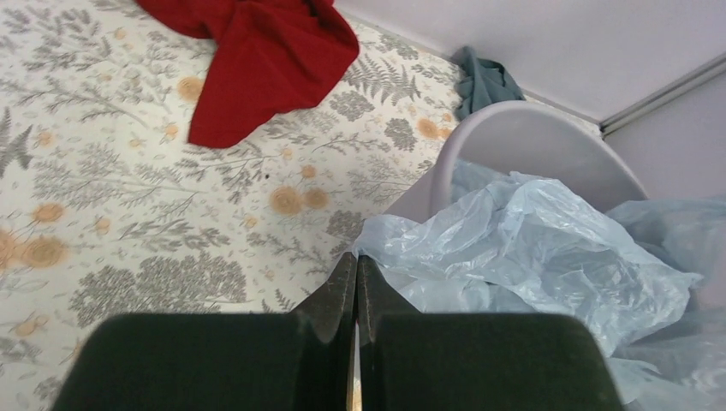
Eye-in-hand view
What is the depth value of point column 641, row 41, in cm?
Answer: 70 cm.
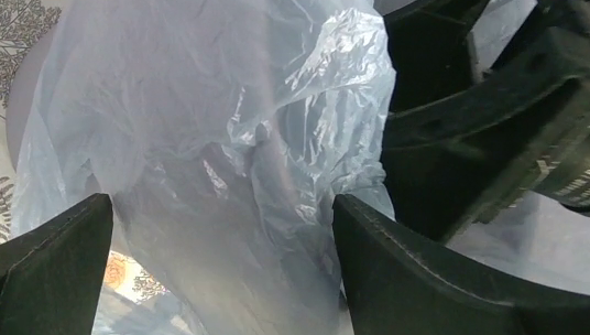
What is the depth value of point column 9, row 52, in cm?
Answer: 31 cm.
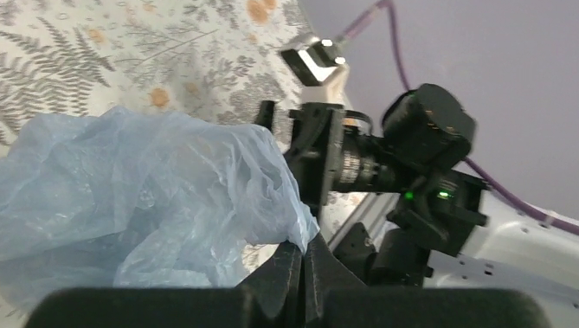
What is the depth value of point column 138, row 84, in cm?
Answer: 40 cm.
